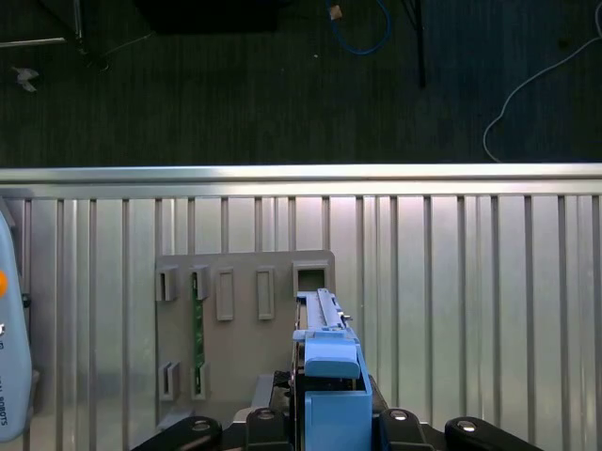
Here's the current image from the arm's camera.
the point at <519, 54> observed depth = 128 centimeters
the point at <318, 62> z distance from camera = 128 centimeters
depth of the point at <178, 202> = 44 centimeters
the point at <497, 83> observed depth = 128 centimeters
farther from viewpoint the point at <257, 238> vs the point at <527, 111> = the point at <527, 111>
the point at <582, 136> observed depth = 127 centimeters
